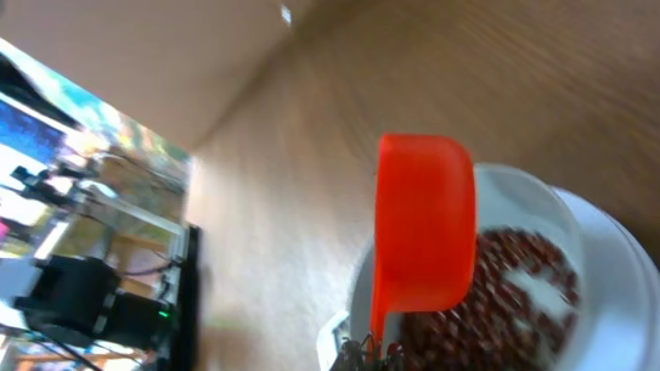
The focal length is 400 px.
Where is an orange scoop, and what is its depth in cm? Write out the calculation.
Pixel: (426, 189)
Edges: (421, 311), (428, 137)
Size in pixels = √((428 − 421)² + (311 − 137)²) = 174 px
Physical size ≈ 4.8 cm
Distance = focal length × physical size / size in pixels = 400 × 4.8 / 174 = 11.0 cm
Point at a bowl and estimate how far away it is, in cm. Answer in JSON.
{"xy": [520, 204], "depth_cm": 18.9}
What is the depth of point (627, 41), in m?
0.274
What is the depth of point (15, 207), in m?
1.918
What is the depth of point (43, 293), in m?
0.412
